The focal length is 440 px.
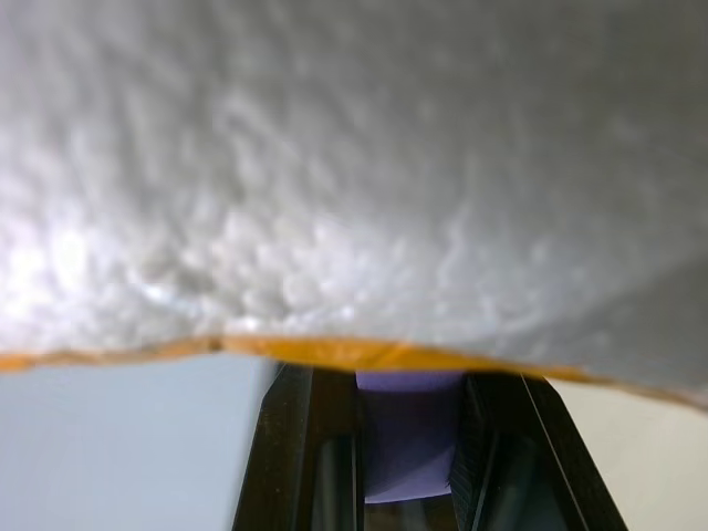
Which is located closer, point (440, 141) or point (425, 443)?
point (440, 141)

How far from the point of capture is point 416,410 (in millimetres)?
70

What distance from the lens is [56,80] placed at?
4.5cm

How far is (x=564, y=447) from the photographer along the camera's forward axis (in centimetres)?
6.1

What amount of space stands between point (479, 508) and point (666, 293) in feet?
0.142

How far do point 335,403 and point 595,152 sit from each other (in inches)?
1.88

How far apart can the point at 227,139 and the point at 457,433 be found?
58 mm

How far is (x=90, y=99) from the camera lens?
46mm

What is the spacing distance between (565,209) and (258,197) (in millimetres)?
38

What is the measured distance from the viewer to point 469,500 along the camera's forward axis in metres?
0.071

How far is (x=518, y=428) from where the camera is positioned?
6.2 centimetres

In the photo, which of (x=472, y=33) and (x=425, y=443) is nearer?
(x=472, y=33)

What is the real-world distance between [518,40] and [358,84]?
1.8cm

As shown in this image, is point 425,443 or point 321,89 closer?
point 321,89

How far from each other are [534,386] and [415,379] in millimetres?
19

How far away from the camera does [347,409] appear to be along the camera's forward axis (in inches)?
2.45

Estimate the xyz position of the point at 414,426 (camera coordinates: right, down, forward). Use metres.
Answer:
(0.010, 0.026, 0.071)

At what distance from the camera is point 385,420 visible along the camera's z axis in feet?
0.232

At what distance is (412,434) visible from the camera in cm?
7.2

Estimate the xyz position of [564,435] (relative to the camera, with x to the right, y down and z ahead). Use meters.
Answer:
(0.031, 0.024, 0.063)

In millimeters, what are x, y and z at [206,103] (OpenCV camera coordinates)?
(-16, -18, 48)
